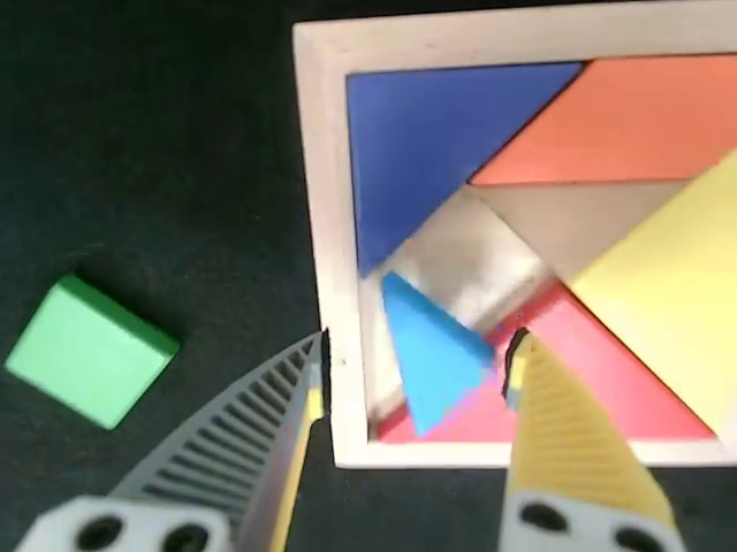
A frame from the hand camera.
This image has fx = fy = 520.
the green square @ <89, 366> breadth (mm) ... 36
the dark blue triangle @ <419, 139>/the red triangle @ <600, 384> farther from lens ... red triangle
